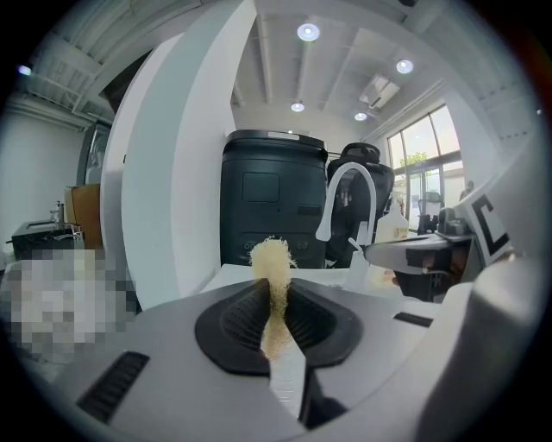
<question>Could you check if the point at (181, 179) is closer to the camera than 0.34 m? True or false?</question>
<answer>True.</answer>
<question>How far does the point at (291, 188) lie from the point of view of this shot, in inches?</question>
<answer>The camera is separated from the point at (291, 188) by 22 in.</answer>
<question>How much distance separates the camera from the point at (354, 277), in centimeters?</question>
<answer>The point at (354, 277) has a depth from the camera of 34 cm.</answer>
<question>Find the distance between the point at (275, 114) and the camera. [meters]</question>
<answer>The point at (275, 114) sits 4.67 m from the camera.</answer>
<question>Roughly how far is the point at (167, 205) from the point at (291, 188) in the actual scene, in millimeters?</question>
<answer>A straight line from the point at (167, 205) to the point at (291, 188) would be 452 mm long.</answer>
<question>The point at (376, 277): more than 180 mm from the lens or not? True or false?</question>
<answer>True.</answer>
